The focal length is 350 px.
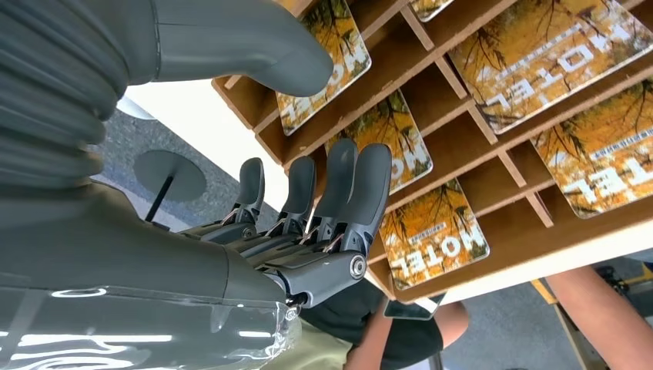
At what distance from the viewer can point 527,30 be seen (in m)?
0.14

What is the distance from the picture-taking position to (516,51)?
144 mm

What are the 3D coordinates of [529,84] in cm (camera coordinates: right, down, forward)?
(8.0, -3.9, 13.5)

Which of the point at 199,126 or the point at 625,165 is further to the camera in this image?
the point at 199,126

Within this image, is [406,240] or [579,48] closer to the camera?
[579,48]

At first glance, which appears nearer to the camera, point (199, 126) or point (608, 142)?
point (608, 142)

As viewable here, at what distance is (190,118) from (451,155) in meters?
0.20

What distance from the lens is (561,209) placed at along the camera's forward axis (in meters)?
0.17

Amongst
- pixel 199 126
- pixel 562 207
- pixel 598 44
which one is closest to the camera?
pixel 598 44

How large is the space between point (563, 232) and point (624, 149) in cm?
4.7

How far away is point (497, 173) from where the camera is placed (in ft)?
0.59

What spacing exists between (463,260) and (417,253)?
2.6 cm

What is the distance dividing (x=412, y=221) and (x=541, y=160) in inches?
2.84

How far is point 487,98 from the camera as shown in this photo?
145mm

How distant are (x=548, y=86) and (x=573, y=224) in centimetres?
7.7

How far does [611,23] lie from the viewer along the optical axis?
0.399ft

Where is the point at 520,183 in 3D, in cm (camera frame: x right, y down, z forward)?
(9.4, 0.0, 16.5)

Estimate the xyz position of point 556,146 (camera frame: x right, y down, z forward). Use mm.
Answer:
(107, -17, 159)

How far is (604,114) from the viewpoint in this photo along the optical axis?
0.493 feet

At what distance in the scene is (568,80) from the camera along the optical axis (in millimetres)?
125

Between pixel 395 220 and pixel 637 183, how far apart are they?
0.364 feet

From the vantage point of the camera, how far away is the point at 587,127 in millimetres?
153

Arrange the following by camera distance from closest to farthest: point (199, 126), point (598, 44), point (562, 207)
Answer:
1. point (598, 44)
2. point (562, 207)
3. point (199, 126)
